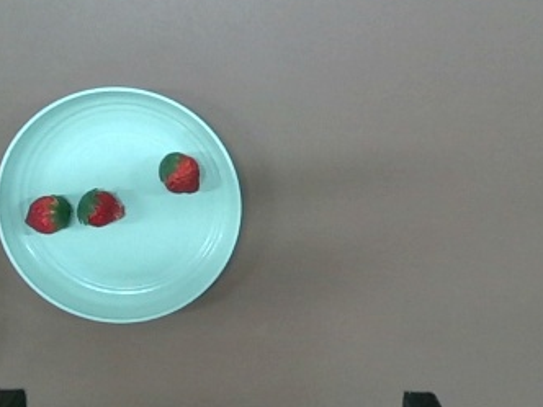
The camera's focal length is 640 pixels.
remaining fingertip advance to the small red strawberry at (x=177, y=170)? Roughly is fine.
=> 34 centimetres
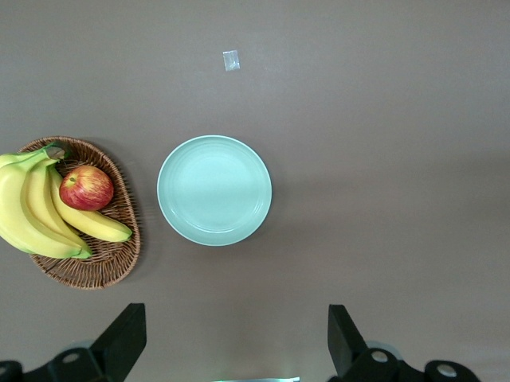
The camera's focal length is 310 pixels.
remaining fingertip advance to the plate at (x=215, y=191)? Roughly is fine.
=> 40 centimetres
